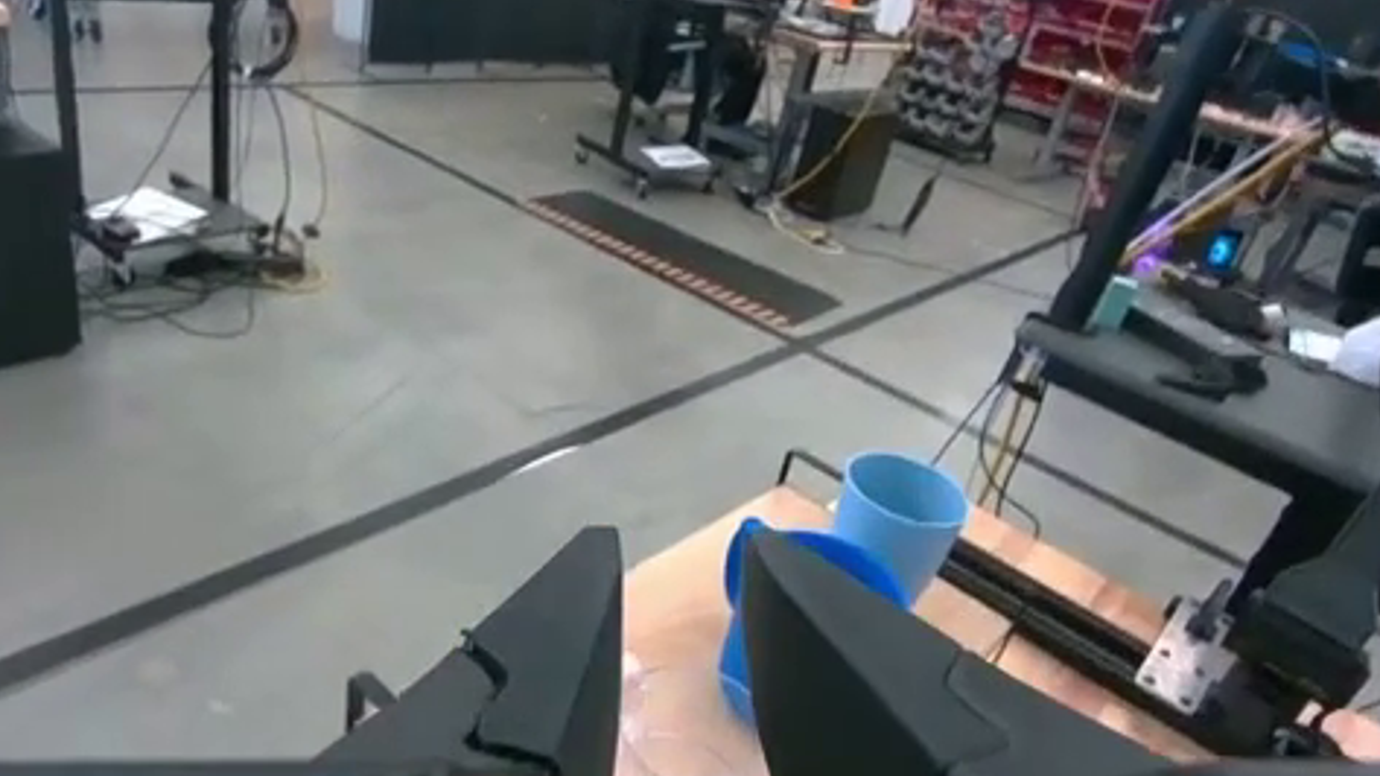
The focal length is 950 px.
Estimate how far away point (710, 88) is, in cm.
474.0
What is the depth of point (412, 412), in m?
2.289
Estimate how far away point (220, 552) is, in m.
1.786
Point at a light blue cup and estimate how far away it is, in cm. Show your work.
Location: (897, 538)
Edge pixels: (847, 475), (950, 552)
Span in pixels = √((950 - 847)² + (552 - 475)²) = 129 px
True span ≈ 8.3 cm
Distance from the camera = focal length · true span / span in pixels = 950 · 8.3 / 129 = 61.1 cm
